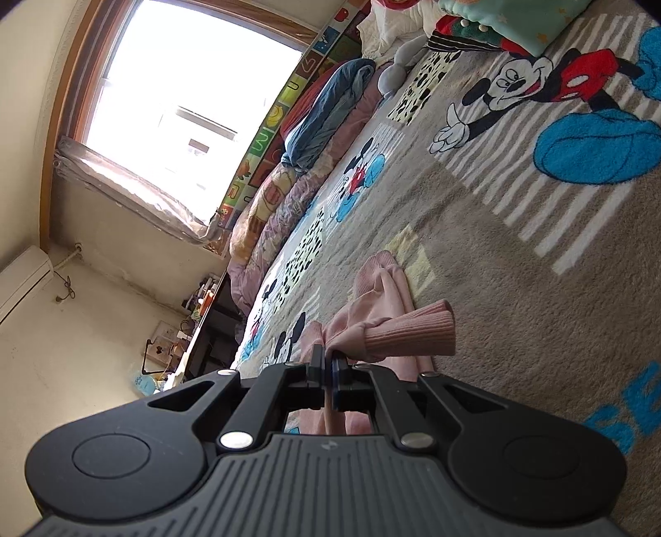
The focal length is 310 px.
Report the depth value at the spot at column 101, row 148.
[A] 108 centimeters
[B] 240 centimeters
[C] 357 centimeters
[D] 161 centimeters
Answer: D
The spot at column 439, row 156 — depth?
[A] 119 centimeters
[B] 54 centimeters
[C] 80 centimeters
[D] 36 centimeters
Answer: D
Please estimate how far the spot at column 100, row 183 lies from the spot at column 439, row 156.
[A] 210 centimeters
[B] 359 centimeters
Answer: A
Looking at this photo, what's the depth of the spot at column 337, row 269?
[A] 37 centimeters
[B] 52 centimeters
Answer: B
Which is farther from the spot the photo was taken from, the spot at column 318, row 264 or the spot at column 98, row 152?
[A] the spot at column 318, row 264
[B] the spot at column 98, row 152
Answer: B
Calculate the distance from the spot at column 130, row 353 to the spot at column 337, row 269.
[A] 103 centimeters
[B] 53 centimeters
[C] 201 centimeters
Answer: C
